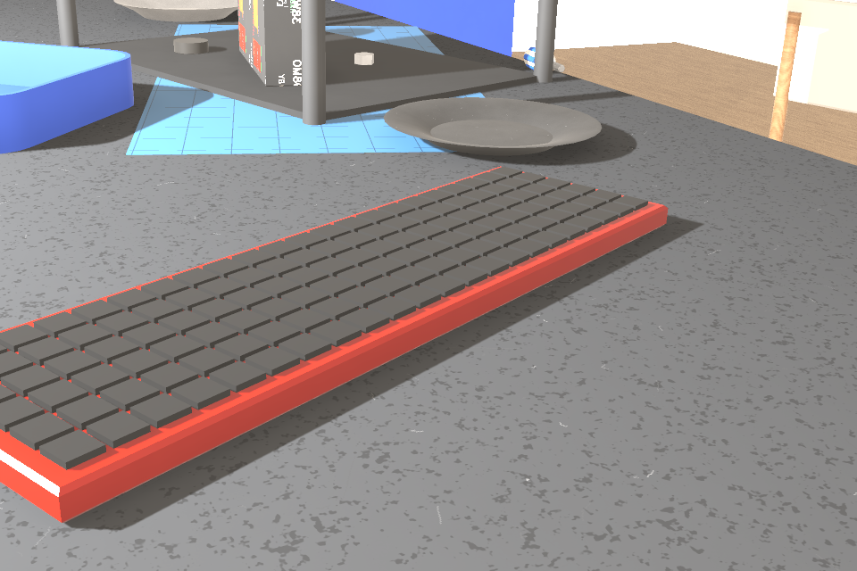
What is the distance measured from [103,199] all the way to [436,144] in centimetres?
26.9

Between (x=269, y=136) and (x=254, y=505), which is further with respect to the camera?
(x=269, y=136)

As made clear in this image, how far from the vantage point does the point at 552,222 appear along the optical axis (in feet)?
2.02

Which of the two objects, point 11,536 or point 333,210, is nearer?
point 11,536

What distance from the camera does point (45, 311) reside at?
0.52 meters

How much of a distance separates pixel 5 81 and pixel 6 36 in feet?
1.01

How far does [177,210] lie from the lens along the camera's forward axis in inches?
26.32

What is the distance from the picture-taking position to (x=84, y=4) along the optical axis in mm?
1525

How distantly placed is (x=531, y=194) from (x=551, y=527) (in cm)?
33.5

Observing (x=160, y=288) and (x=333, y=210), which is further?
(x=333, y=210)

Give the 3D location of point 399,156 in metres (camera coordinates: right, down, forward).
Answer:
(-0.022, -0.098, 0.805)

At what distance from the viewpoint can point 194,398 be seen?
15.91 inches

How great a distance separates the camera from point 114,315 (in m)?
0.47

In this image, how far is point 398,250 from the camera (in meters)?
0.57

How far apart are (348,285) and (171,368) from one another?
11.4cm

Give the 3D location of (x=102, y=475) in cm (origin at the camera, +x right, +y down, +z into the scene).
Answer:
(-11.2, 6.5, 36.1)

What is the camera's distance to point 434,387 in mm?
455
